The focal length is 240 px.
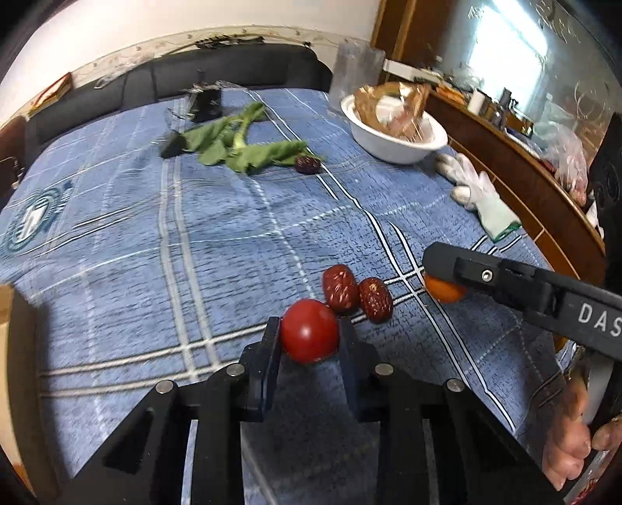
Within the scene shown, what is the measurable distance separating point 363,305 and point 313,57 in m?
1.29

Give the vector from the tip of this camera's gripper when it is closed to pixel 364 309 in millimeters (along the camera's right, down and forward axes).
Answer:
(33, -6, 11)

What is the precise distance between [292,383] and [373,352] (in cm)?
5.3

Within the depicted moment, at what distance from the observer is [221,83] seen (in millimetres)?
687

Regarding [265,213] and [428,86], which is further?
[428,86]

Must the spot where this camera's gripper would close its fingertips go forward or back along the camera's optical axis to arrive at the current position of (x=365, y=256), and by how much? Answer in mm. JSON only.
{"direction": "forward", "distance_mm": 47}

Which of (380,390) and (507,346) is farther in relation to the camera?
(507,346)

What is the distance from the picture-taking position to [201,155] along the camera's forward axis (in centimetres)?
23.3

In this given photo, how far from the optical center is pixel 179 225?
16.4cm

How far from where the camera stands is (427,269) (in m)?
0.11

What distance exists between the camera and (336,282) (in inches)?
5.54

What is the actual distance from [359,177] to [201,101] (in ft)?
0.88

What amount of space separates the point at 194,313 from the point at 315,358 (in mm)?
77

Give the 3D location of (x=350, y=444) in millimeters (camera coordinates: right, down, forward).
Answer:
(22, 96, 97)

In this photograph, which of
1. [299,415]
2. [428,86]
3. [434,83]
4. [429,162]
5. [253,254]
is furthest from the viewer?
[434,83]

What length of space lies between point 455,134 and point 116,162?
2.751ft

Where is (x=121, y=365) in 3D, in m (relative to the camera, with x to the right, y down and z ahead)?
(-0.112, 0.062, 0.099)

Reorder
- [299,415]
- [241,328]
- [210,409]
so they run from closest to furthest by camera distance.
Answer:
[210,409], [299,415], [241,328]

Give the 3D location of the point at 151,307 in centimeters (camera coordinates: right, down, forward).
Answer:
(-10.0, 2.9, 12.5)

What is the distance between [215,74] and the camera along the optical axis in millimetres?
788

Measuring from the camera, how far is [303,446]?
0.311 ft

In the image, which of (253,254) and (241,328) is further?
(253,254)

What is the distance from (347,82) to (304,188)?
0.881 feet

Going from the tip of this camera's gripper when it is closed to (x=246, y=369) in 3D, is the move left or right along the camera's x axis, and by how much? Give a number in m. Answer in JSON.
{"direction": "left", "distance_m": 0.023}

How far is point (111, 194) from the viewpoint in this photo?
0.592 feet

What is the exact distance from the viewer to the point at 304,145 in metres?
0.25

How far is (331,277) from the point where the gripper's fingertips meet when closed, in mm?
32
